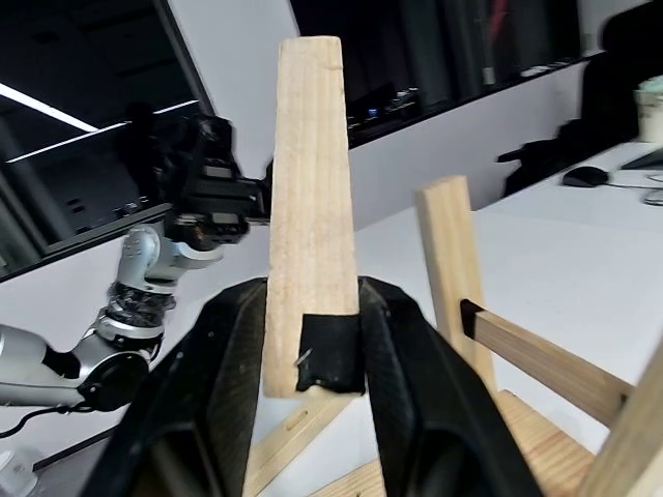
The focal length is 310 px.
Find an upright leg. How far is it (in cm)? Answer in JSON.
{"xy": [450, 249], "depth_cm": 23.6}
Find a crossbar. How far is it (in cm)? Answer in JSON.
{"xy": [539, 358], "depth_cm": 19.0}
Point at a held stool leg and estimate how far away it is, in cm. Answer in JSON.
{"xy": [310, 155], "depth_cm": 11.6}
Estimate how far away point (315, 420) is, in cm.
35.9
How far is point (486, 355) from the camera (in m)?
0.253
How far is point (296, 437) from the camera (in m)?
0.346
